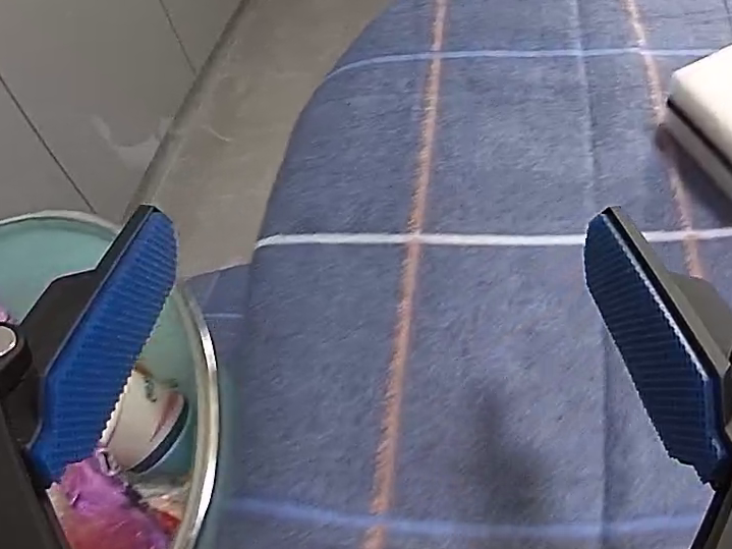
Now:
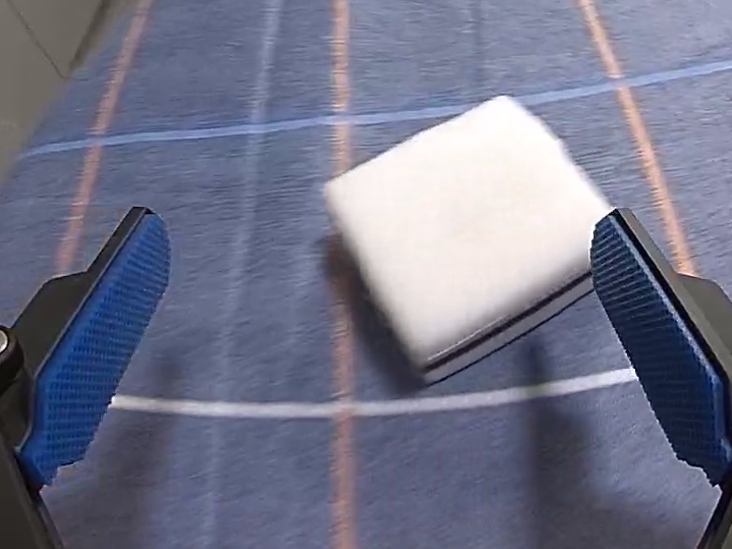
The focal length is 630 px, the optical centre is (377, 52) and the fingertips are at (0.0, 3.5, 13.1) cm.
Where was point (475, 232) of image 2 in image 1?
out of view
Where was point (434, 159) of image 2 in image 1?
out of view
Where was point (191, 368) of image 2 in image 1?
[567, 211]
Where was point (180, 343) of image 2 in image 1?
[555, 193]
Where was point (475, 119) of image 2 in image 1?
out of view
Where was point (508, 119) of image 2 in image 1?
out of view
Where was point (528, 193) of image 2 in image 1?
out of view
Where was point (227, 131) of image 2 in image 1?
[557, 53]
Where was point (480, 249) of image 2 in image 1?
out of view
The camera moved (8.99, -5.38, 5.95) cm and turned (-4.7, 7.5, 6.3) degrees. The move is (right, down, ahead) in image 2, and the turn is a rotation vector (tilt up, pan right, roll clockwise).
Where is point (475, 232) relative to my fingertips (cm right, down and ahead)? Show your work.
Same point in image 1: out of view, so can't triangulate
Estimated depth ≈ 13.9 cm
Right of the camera = (x - centre x) · depth / focal length = (475 - 377) · 13.9 / 630 = 2.2 cm
Down from the camera = (y - centre y) · depth / focal length = (232 - 52) · 13.9 / 630 = 4.0 cm
From the fingertips = (right, down, depth) - fingertips = (2.2, 4.0, 13.9) - (0.0, 3.5, 13.1) = (2.2, 0.5, 0.8) cm
Is that point where the fingertips would close? maybe
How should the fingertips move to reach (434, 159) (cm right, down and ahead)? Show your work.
Same point in image 1: out of view, so can't triangulate
Estimated depth ≈ 15.6 cm
Right of the camera = (x - centre x) · depth / focal length = (434 - 377) · 15.6 / 630 = 1.4 cm
Down from the camera = (y - centre y) · depth / focal length = (159 - 52) · 15.6 / 630 = 2.6 cm
From the fingertips = (right, down, depth) - fingertips = (1.4, 2.6, 15.6) - (0.0, 3.5, 13.1) = (1.4, -0.9, 2.5) cm
Is that point where the fingertips would close? no
